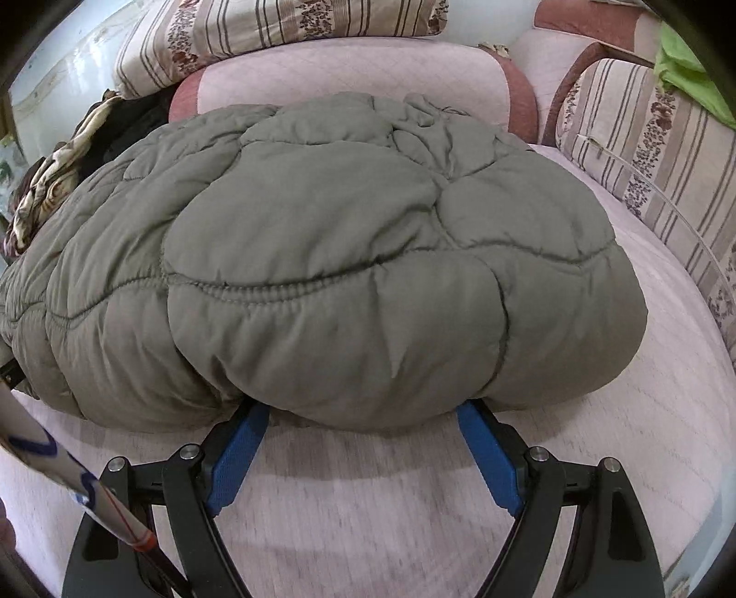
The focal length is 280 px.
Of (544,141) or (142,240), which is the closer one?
(142,240)

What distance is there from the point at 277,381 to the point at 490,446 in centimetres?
7.1

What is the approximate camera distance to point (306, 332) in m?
0.07

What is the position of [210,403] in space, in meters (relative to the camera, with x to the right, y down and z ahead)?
(-0.060, 0.035, 0.095)

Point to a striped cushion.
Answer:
(653, 151)

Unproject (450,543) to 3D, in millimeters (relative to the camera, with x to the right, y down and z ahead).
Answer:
(40, 106, 94)

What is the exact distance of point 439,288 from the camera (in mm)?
75

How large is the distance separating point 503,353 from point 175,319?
0.10 metres

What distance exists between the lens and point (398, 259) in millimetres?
80

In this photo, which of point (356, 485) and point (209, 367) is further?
point (356, 485)

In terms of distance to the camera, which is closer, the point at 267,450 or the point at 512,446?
the point at 512,446

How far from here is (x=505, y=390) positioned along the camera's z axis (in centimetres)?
9.4

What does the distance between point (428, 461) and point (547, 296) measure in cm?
9.7

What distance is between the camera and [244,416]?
89 millimetres

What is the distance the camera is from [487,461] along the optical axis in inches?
3.11

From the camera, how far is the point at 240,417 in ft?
0.29

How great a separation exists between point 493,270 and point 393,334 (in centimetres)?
3.6

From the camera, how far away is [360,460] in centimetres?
12.7
